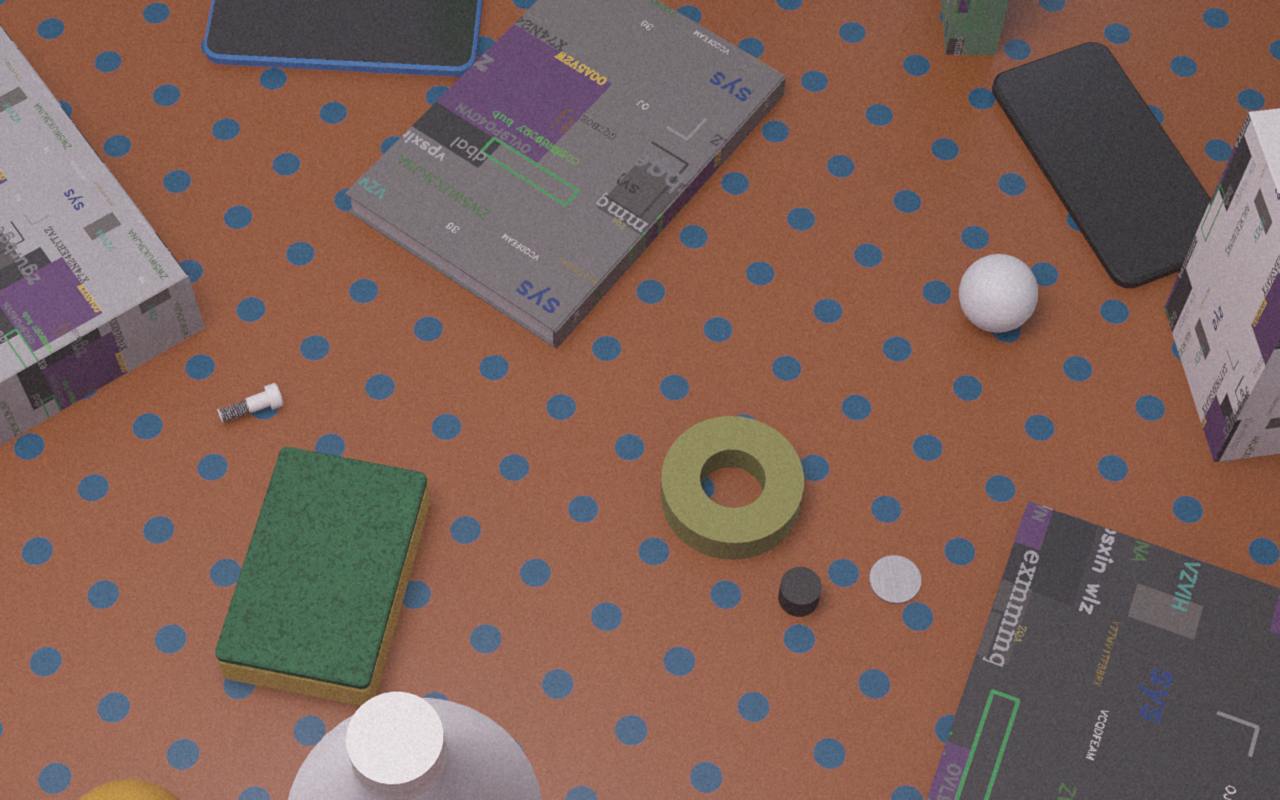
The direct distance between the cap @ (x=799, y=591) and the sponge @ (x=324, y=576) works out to 22.3 cm.
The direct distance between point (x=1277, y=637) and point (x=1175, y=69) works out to 34.5 cm.
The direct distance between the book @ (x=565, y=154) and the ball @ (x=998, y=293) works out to 24.0 cm.
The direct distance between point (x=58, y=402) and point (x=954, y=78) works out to 51.0 cm.
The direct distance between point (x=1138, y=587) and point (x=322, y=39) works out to 52.7 cm.
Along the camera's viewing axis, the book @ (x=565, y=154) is 113.1 cm out.
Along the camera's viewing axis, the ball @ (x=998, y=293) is 107.1 cm out.
